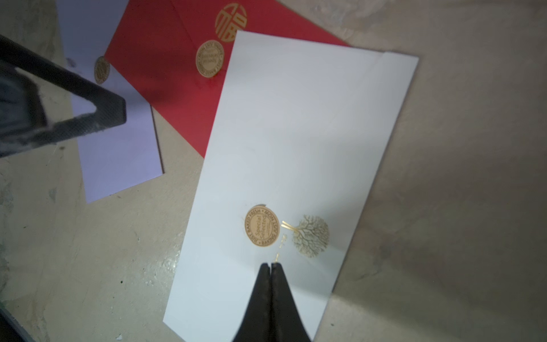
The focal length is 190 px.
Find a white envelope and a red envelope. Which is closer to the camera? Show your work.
White envelope: at (295, 133), depth ≈ 12.3 cm
Red envelope: at (165, 74), depth ≈ 16.1 cm
Comparison: 12.3 < 16.1
Closer: white envelope
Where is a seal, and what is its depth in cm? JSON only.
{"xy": [262, 227], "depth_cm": 13.0}
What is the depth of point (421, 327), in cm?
9.9
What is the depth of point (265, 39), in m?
0.13
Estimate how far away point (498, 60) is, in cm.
9.0
